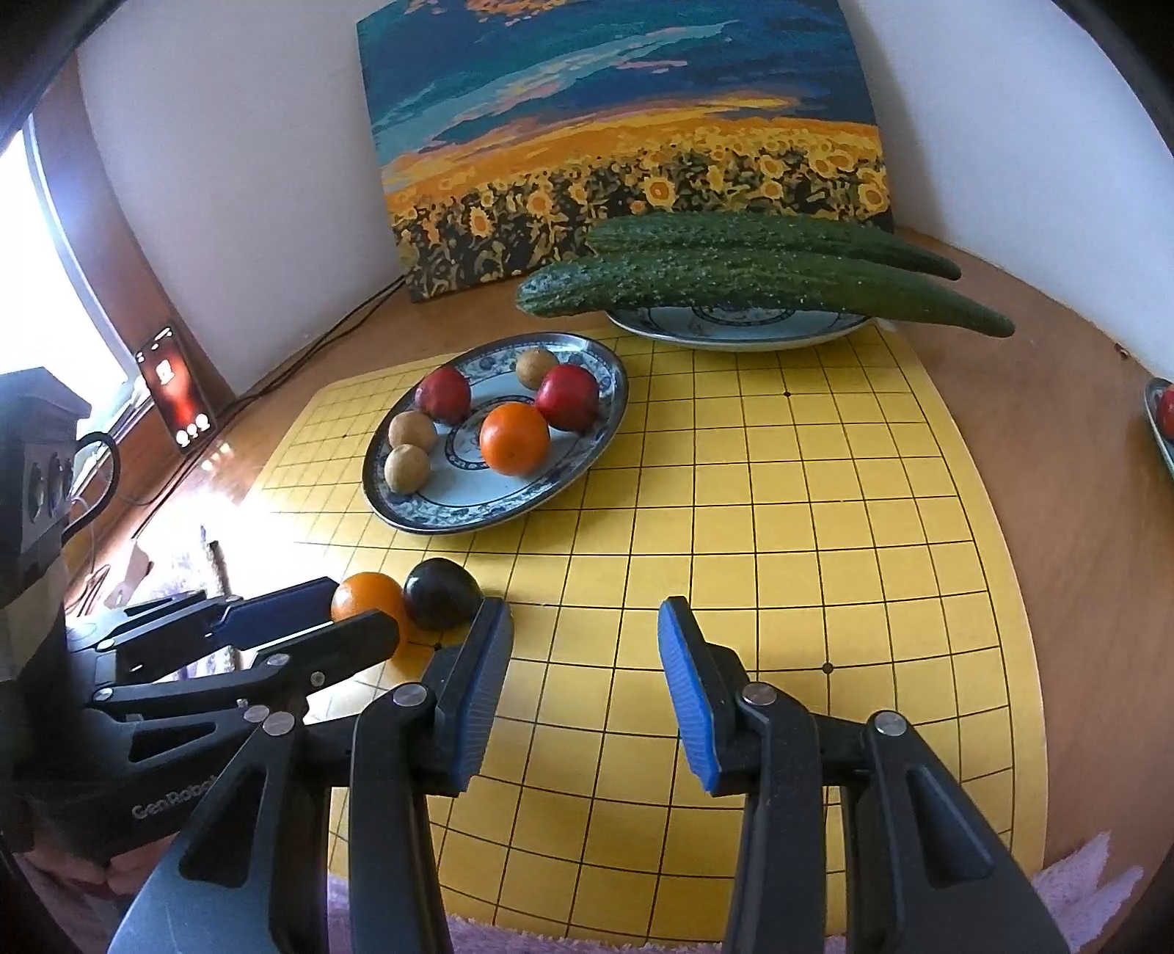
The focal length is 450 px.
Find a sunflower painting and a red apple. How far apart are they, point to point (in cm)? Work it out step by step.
Sunflower painting: pixel (523, 124), depth ≈ 31.1 cm
Red apple: pixel (569, 395), depth ≈ 19.6 cm
Difference across the image ≈ 30.2 cm
Depth difference = 31.1 - 19.6 = 11.5 cm
Straight-line distance = sqrt(difference across the image^2 + depth difference^2) = sqrt(30.2^2 + 11.5^2) = 32.3 cm
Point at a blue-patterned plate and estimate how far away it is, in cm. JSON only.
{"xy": [748, 326], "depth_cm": 23.5}
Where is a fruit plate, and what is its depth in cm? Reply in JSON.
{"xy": [462, 498], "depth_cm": 20.6}
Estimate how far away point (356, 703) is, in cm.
15.3
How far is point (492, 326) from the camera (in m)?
0.337
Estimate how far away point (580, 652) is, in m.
0.149
